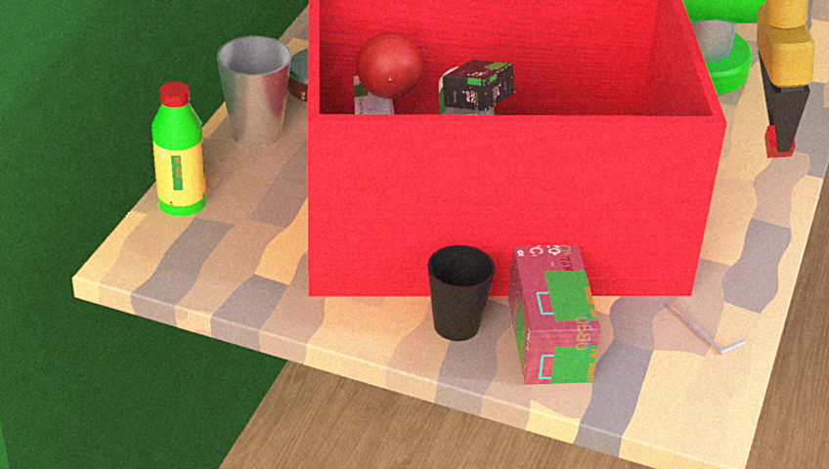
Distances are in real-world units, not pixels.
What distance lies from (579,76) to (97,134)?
22.55 inches

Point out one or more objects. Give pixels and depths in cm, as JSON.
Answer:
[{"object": "cup", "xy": [254, 93], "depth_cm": 169.4}]

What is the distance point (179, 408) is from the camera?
226.4 cm

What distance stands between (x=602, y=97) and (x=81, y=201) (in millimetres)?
630

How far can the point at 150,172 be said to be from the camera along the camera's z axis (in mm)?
1958

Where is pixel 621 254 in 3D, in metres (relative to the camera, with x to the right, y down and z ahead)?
(0.211, 0.020, 1.539)

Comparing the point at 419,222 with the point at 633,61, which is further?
the point at 633,61

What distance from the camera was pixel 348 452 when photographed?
8.322ft

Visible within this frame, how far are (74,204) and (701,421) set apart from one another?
788 millimetres

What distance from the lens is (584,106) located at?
5.812ft

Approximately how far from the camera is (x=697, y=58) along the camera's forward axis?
1.53 meters

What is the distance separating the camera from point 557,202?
1492mm

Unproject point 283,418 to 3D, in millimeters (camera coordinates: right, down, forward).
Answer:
(-226, 317, 2592)

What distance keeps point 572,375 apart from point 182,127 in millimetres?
483

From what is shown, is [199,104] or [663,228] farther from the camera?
[199,104]

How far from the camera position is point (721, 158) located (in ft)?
5.82

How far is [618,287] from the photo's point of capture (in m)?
1.57

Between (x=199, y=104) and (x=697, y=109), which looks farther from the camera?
(x=199, y=104)
